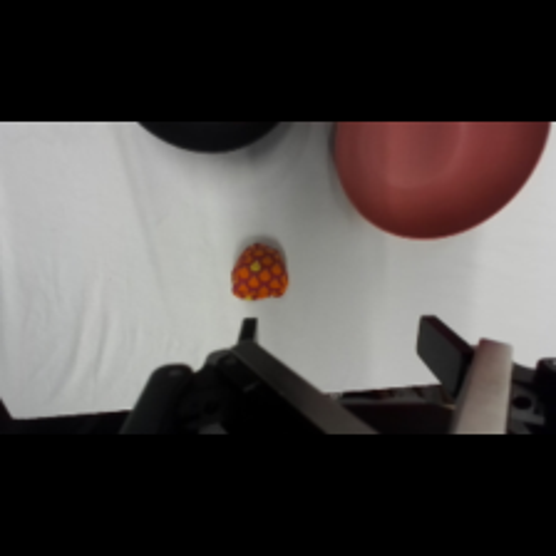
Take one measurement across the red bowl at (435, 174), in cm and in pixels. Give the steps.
True size ≈ 16.4 cm
Opposite edges: (341, 179), (527, 179)
Apparent size = 527 − 341 = 186 px
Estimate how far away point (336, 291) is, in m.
0.372
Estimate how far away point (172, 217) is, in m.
0.346
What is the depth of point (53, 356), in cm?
42.4
